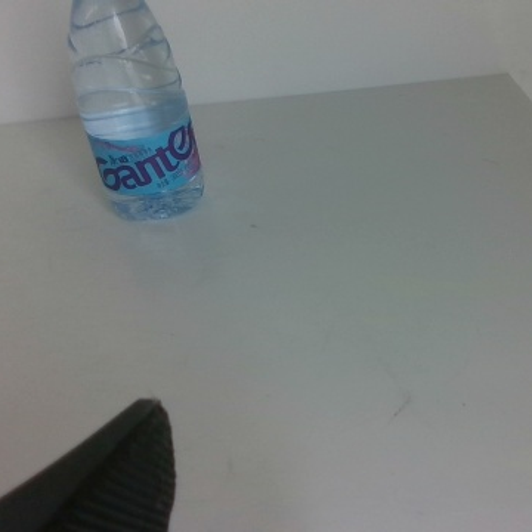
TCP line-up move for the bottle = Left 13.6 cm and up 4.4 cm.
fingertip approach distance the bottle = 31.8 cm.
